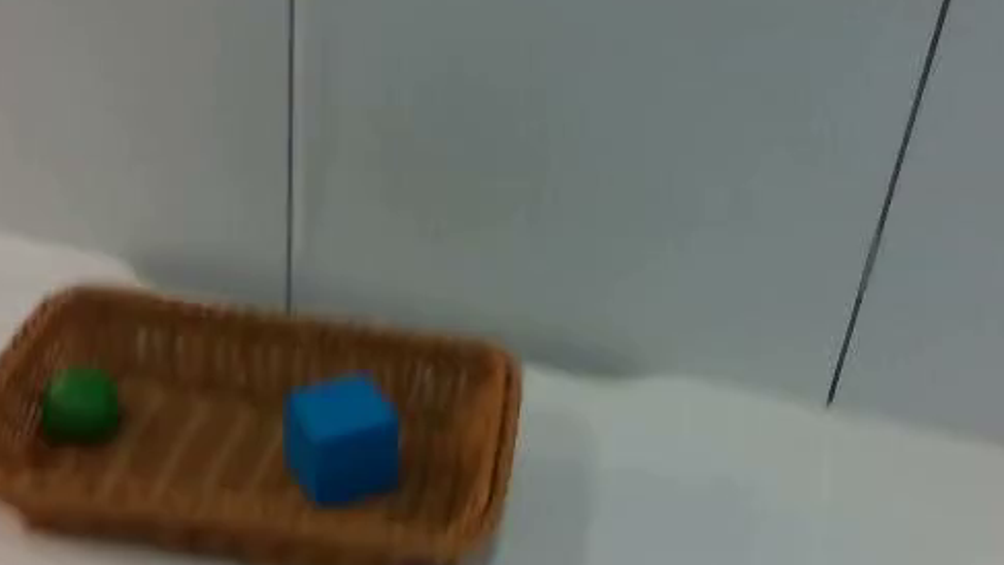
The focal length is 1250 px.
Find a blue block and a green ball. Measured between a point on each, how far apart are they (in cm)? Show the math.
Blue block: pixel (341, 425), depth ≈ 68.3 cm
Green ball: pixel (81, 403), depth ≈ 71.5 cm
Difference across the image ≈ 15.1 cm
Depth difference = 71.5 − 68.3 = 3.2 cm
Straight-line distance = √(difference across the image² + depth difference²) = √(15.1² + 3.2²) = 15.4 cm
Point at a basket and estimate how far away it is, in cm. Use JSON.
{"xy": [227, 384], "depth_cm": 79.2}
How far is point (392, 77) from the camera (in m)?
0.829
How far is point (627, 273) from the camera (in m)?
0.864
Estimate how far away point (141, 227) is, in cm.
94.0
